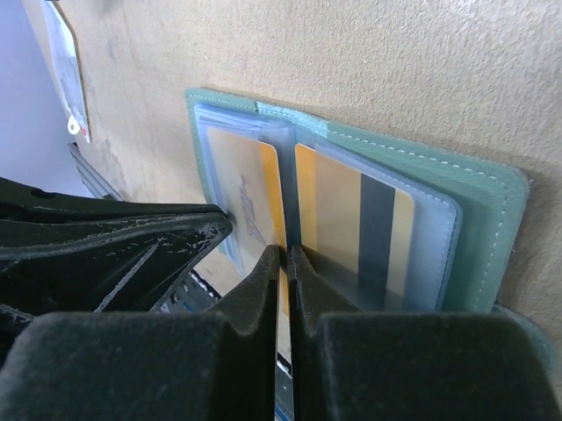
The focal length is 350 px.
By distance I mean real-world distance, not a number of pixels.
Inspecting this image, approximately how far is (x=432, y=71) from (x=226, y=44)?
9.4 centimetres

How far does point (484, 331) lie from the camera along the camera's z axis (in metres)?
0.033

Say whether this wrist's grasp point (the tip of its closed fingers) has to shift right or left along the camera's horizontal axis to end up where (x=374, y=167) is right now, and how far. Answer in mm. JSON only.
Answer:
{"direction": "right", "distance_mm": 27}

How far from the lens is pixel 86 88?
36.6 cm

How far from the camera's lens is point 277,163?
5.19 inches

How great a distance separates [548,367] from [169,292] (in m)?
0.151

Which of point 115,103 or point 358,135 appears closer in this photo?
point 358,135

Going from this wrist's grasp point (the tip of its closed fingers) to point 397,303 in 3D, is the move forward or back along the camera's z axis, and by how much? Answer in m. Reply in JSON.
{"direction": "back", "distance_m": 0.038}

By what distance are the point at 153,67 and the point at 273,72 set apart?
121 millimetres

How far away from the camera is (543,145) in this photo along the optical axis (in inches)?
2.86

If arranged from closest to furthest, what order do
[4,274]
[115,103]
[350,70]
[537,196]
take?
[537,196] < [350,70] < [4,274] < [115,103]

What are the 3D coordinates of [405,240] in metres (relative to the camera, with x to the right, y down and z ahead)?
(0.034, 0.007, 0.100)

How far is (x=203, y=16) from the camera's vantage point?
0.150 m

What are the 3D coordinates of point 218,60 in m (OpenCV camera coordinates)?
(-0.031, -0.070, 0.155)

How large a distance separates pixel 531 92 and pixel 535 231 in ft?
0.104

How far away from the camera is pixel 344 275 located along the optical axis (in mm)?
129

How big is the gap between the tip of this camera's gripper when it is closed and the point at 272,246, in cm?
0.9

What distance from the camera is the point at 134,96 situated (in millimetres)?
258

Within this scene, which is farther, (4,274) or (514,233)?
(4,274)

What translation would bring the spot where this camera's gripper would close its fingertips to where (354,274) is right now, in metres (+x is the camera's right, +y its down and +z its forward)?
(0.025, 0.005, -0.026)

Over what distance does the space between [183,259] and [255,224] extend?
4.0 cm

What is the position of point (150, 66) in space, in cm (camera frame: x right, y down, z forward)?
(-8.5, -9.3, 21.4)

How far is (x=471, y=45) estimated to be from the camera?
7.6 centimetres

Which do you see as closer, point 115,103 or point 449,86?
point 449,86

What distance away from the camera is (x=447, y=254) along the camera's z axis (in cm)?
9.1

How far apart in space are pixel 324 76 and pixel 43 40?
1.650 feet

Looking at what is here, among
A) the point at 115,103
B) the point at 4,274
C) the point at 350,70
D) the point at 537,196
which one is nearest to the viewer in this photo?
the point at 537,196
